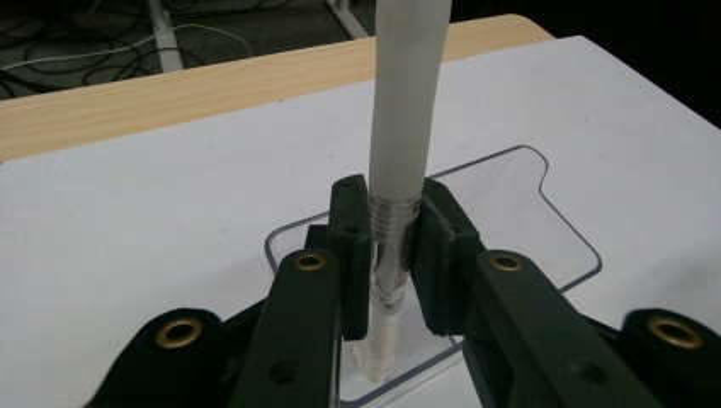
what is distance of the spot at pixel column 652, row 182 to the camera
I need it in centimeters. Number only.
31.5
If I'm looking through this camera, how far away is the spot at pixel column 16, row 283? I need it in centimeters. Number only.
20.7
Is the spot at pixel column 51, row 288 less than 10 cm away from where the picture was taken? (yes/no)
No.
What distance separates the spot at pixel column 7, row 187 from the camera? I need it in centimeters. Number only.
24.1
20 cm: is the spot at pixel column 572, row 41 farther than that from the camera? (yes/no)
Yes.
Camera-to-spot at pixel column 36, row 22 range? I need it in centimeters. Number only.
138.7
